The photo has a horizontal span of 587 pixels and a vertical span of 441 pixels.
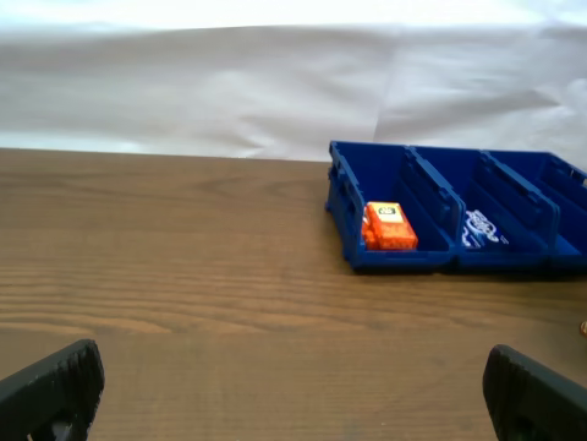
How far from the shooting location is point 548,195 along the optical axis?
504 millimetres

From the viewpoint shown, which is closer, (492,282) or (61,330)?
(61,330)

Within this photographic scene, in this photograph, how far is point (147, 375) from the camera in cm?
27.9

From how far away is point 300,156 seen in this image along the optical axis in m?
0.62

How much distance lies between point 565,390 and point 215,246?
37.1 centimetres

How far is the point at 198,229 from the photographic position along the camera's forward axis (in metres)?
0.44

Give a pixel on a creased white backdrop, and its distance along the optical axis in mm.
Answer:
(148, 86), 551 mm

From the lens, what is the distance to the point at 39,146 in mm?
582

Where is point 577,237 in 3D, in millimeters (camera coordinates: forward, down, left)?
(457, 19, -325)

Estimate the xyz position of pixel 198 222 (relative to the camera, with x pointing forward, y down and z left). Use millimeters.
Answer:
(454, 2, 109)

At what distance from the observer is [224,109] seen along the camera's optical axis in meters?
0.58

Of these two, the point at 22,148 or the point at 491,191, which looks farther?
the point at 22,148

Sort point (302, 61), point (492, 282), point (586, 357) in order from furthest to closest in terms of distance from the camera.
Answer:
point (302, 61) → point (492, 282) → point (586, 357)

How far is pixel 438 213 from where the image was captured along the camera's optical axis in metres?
0.40

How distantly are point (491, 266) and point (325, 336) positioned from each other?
0.649ft

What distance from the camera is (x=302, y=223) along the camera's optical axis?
47.4cm

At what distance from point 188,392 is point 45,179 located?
38.1cm

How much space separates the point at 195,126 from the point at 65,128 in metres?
0.19
